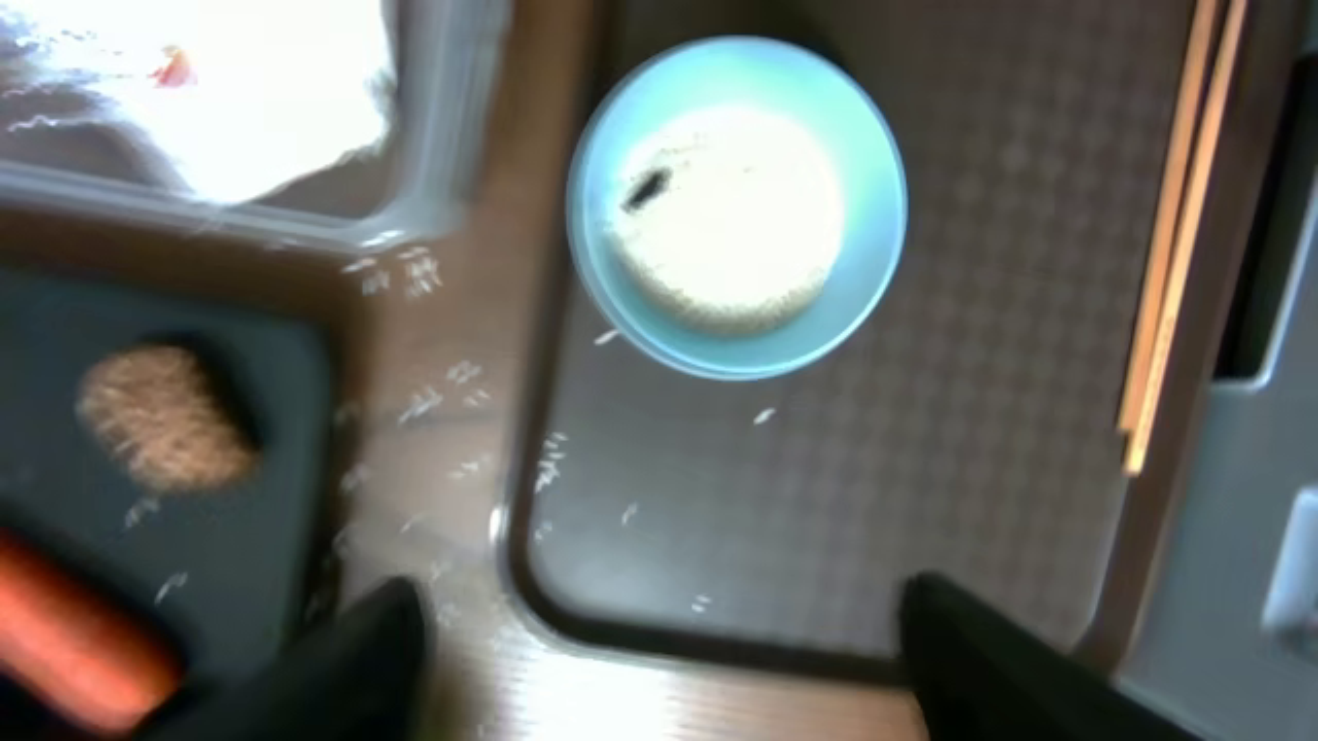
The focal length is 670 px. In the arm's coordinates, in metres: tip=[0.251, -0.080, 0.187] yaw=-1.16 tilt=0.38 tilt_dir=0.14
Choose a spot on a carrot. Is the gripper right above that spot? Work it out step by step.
Carrot: at (89, 661)
Spot straight below the gripper: (612, 408)
Offset right in the picture ≈ -0.207 m
Offset up in the picture ≈ -0.099 m
Picture right, in the arm's axes = (cos(yaw), sin(yaw)) = (cos(-1.16), sin(-1.16)) = (0.399, -0.917)
Picture up, in the arm's axes = (-sin(yaw), cos(yaw)) = (0.917, 0.399)
Move = offset right * picture right + offset up * picture up = -0.207 * (0.399, -0.917) + (-0.099) * (0.917, 0.399) = (-0.173, 0.150) m
New position = tip + move = (0.251, -0.080) + (-0.173, 0.150) = (0.078, 0.070) m
Distance to move = sqrt((-0.173)^2 + 0.150^2) = 0.229 m
Lined up (within 0.02 m)? 0.229 >= 0.02, so no
